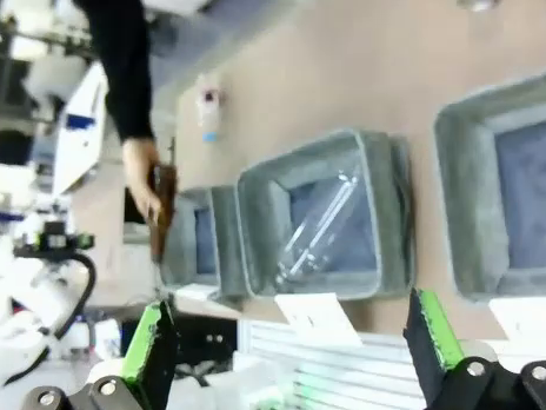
camera depth of the surface at (95,222): 222.5 cm
closer to camera (the surface at (298,77) vs the surface at (401,125)): the surface at (401,125)
depth order the surface at (206,398) vs the surface at (242,43) - farther: the surface at (242,43)
camera-to-surface at (244,72) distance: 94.0 cm
line length the surface at (206,398) to the surface at (95,222): 162.3 cm
distance from the surface at (244,72) to the surface at (401,125): 46.4 cm
viewer distance to the surface at (142,377): 10.6 cm
